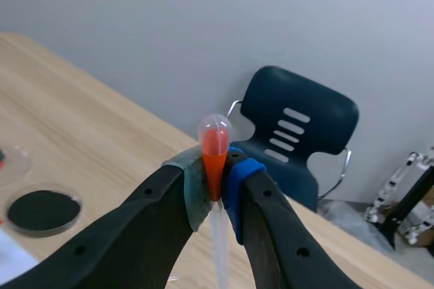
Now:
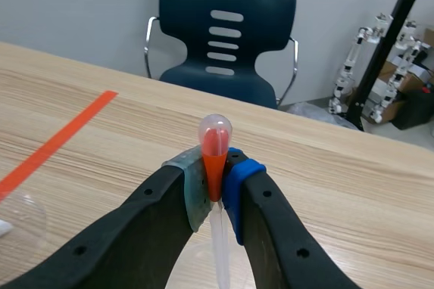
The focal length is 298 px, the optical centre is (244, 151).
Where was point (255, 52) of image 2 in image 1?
[311, 150]
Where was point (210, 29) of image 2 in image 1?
[280, 121]
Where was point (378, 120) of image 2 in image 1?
[412, 242]
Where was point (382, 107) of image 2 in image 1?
[418, 230]
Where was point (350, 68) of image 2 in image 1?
[394, 184]
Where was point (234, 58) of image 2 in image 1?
[292, 149]
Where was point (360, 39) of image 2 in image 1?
[409, 162]
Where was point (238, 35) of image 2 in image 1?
[302, 132]
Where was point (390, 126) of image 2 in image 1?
[424, 251]
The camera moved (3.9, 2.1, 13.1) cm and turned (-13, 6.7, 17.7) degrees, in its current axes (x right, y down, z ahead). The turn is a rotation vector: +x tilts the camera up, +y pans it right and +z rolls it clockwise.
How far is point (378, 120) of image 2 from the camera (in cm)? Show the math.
Same point in image 1: (412, 242)
Lens distortion: small
With the camera's turn undone = (412, 242) rotated by (13, -6.7, -17.7) degrees = (374, 124)
Disparity in x = 374 − 378 = -4 px, too small to triangulate
Depth by eye ≈ 182.5 cm
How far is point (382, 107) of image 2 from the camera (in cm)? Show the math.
Same point in image 1: (418, 230)
Lens distortion: small
With the camera's turn undone = (418, 230) rotated by (13, -6.7, -17.7) degrees = (377, 112)
Disparity in x = 377 − 382 = -5 px, too small to triangulate
Depth by eye ≈ 179.9 cm
